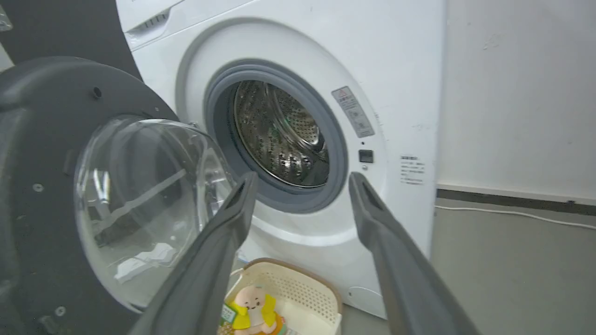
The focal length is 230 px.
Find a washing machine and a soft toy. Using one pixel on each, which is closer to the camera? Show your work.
Washing machine: at (303, 78), depth ≈ 34.5 cm
Soft toy: at (253, 305), depth ≈ 54.7 cm
Comparison: 34.5 < 54.7
Closer: washing machine
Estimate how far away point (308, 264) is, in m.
0.58
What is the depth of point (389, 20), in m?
0.24
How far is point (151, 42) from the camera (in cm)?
45.3
